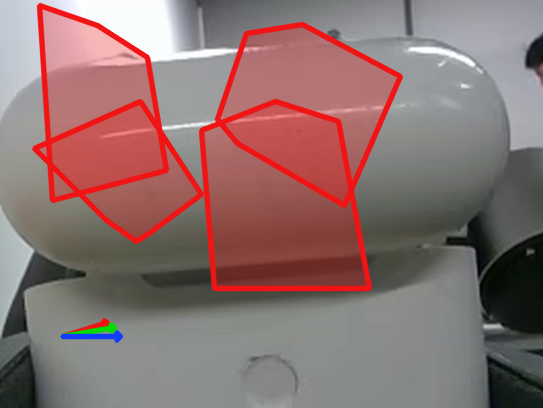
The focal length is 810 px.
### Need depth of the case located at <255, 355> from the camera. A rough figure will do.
From where the picture was taken, the case located at <255, 355> is about 8 cm away.

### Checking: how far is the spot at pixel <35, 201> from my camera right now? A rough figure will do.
The picture puts the spot at pixel <35, 201> at a depth of 8 cm.

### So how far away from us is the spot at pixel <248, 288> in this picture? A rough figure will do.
By my estimate, the spot at pixel <248, 288> is 9 cm from the camera.

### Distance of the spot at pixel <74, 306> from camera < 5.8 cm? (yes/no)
No.

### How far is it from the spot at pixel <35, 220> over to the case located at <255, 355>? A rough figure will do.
The direct distance between the spot at pixel <35, 220> and the case located at <255, 355> works out to 3 cm.

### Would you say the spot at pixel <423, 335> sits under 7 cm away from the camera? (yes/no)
No.

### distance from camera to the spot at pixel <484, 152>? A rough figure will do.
Relative to the camera, the spot at pixel <484, 152> sits at a depth of 8 cm.

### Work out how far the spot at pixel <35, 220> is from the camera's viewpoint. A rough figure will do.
The camera's distance to the spot at pixel <35, 220> comes out to 8 cm.

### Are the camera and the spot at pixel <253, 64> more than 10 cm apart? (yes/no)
No.

